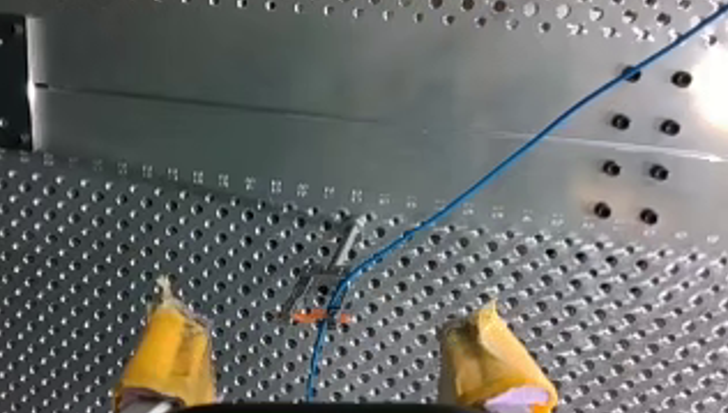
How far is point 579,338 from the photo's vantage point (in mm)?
511

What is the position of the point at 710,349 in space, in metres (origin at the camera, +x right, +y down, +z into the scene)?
(0.242, 0.100, 0.502)

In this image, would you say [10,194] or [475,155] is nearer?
[475,155]

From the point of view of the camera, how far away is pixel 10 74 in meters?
0.502

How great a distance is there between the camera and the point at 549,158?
1.574ft

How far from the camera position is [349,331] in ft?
1.743

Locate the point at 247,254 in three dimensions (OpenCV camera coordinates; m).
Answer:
(-0.089, 0.037, 0.524)

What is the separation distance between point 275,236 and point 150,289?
115mm

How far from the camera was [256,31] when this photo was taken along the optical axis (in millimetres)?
479

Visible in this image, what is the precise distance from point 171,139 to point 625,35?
1.034 feet

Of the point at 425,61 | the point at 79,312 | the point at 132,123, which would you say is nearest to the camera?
the point at 425,61

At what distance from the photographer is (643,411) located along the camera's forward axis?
521 mm

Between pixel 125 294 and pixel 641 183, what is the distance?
0.391 m

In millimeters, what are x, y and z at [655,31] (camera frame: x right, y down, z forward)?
(181, -109, 452)

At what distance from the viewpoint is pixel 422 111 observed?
18.95 inches

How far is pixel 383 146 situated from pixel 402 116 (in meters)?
0.024

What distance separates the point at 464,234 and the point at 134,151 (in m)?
0.251

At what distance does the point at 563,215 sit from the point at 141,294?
1.066ft

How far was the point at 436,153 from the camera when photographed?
0.488 metres

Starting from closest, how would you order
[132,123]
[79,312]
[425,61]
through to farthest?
[425,61]
[132,123]
[79,312]

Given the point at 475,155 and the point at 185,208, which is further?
the point at 185,208

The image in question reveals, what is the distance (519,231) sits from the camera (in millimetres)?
496

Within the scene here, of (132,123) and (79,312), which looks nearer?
(132,123)
